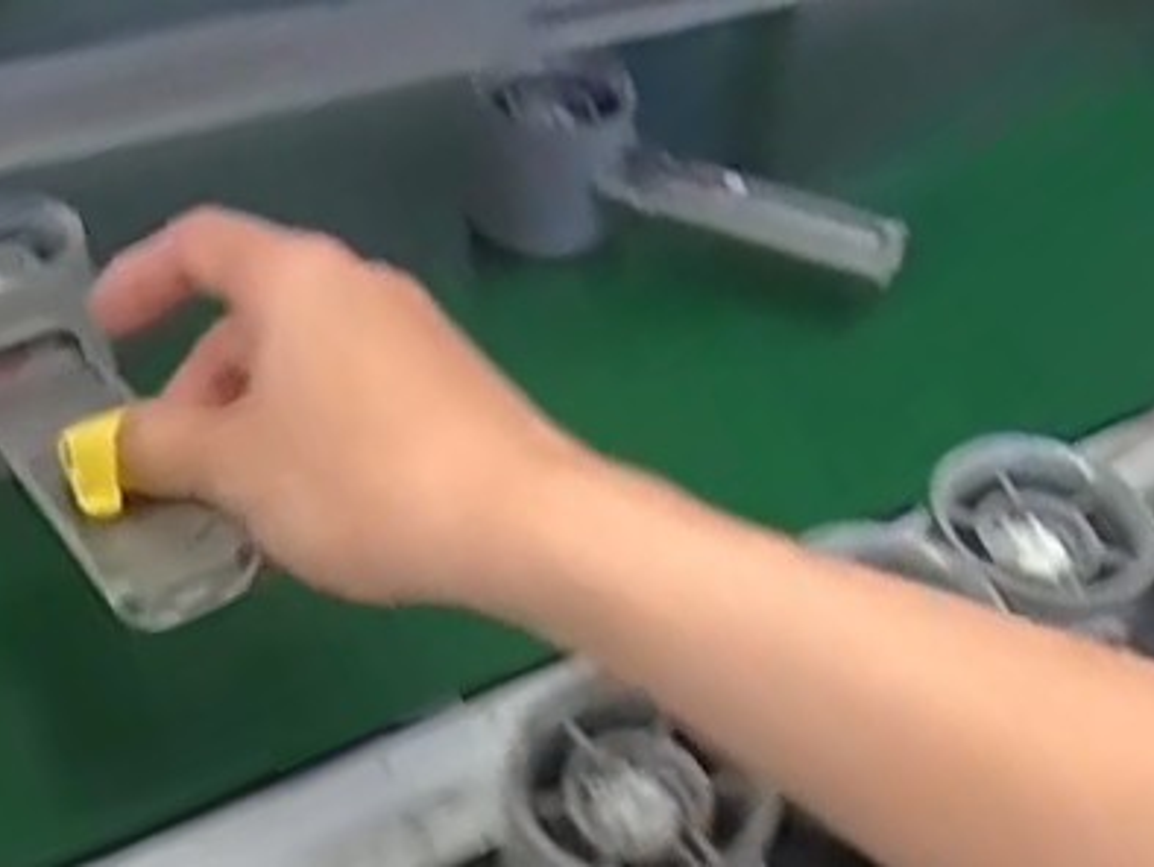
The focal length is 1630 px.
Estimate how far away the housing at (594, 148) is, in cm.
58.7
